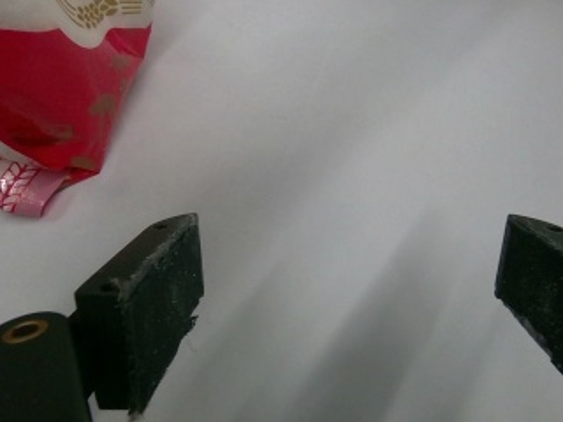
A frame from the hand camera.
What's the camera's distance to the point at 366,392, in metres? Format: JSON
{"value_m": 0.12}

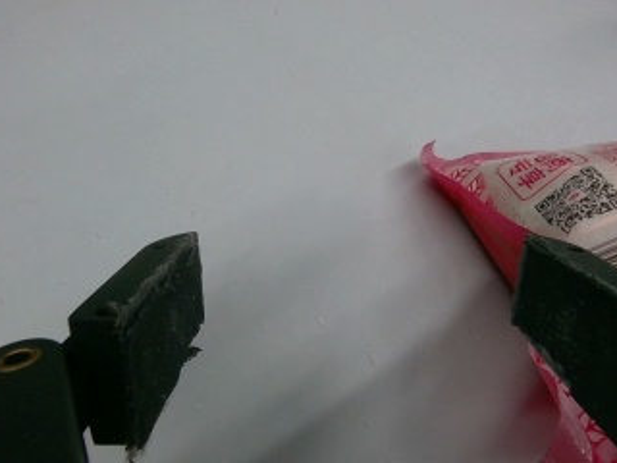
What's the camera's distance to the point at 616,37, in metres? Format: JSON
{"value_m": 0.30}

